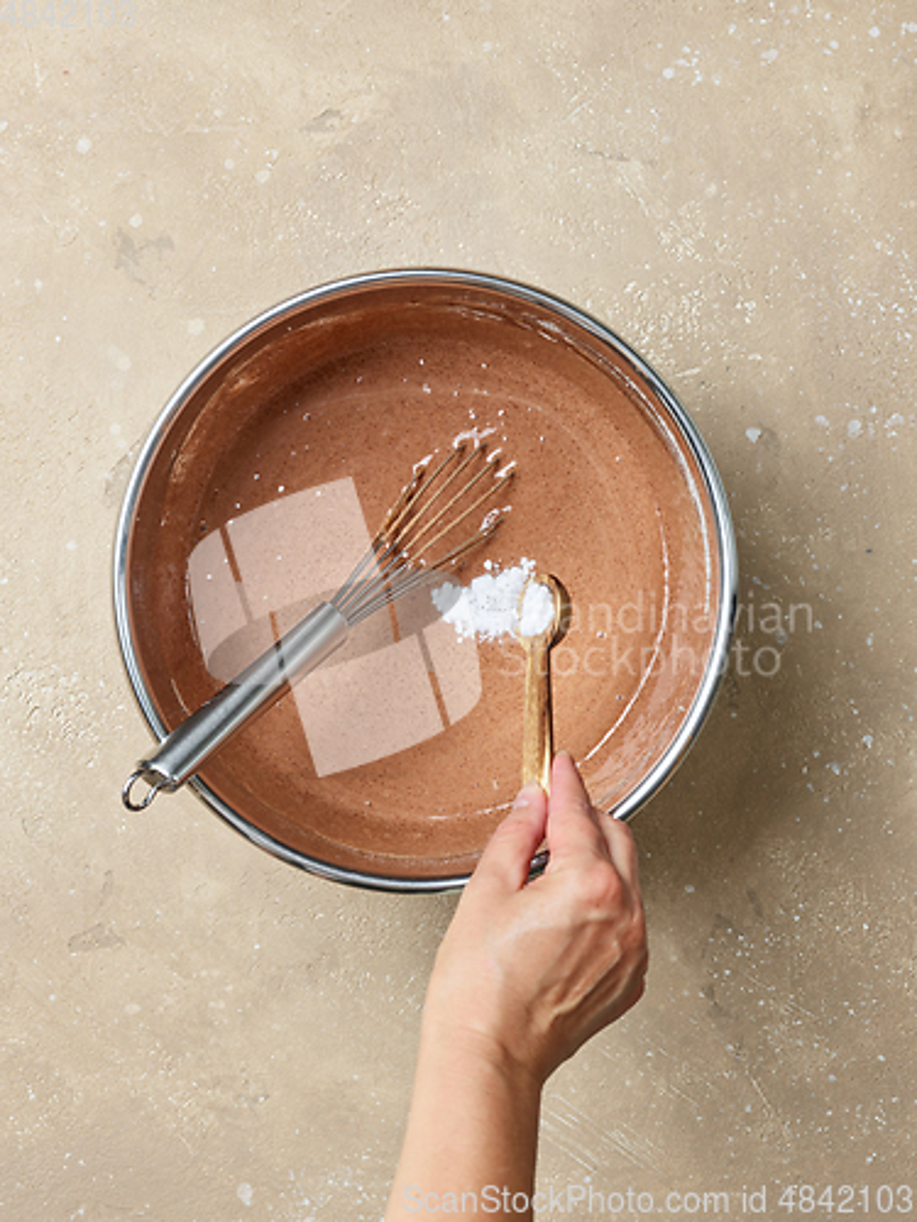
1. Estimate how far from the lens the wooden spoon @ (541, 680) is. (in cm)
The depth is 51.2 centimetres.
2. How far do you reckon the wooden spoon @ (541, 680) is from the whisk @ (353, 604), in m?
Roughly 0.093 metres.
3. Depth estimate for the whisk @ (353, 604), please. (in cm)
Approximately 54.5 centimetres.
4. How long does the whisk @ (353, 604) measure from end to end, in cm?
Maybe 22.2 centimetres.
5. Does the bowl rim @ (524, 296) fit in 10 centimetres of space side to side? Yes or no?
no
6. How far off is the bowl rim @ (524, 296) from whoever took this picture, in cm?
It's roughly 50.8 centimetres from the lens.
